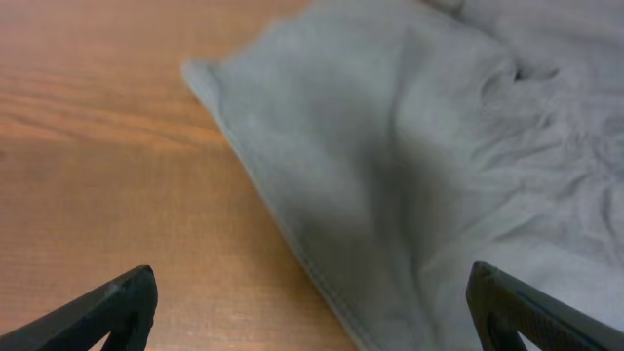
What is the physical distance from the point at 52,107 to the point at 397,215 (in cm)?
32.1

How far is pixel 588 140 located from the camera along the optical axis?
258 mm

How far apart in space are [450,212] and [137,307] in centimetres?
22.1

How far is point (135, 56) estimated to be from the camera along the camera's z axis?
0.32m

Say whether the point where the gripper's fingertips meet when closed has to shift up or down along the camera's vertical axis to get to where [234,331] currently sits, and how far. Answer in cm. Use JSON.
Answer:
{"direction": "down", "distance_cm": 7.4}

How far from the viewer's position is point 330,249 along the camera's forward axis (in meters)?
0.25

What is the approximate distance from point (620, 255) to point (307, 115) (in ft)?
0.85

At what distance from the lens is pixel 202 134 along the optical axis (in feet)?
0.93

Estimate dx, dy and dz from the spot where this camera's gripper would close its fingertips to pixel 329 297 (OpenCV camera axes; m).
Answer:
(0.015, 0.056, 0.136)

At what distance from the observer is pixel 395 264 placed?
24.6 centimetres

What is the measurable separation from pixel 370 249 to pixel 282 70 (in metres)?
0.20

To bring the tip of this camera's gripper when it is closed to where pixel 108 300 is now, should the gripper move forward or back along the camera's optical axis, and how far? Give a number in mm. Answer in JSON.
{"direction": "back", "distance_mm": 21}

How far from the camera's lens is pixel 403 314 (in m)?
0.23

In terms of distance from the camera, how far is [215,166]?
0.27 m

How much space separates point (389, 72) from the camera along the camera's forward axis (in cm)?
30.5

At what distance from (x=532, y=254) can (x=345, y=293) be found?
0.439ft

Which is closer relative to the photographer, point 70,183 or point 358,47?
point 70,183

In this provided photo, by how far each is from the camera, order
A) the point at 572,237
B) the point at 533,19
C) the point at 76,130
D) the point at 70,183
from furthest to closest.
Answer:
the point at 533,19
the point at 76,130
the point at 70,183
the point at 572,237

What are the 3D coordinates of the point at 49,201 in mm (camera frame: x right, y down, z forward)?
(-204, 21, 246)

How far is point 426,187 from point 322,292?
11.9cm

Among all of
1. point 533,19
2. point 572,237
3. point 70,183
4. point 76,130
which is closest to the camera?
point 572,237

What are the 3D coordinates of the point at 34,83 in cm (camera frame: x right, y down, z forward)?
(-25.7, -8.5, 29.4)

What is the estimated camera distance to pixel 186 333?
0.700 feet

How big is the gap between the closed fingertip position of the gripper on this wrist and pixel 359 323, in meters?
0.15

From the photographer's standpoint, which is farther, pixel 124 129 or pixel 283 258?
pixel 124 129

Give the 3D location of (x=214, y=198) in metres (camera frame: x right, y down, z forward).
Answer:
(-0.077, 0.020, 0.258)

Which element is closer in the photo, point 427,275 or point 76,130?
point 427,275
